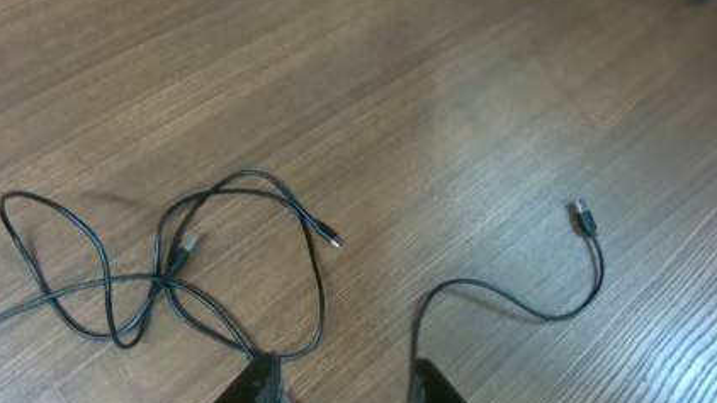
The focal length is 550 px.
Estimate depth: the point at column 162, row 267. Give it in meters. 0.382
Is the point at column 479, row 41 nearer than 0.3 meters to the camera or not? No.
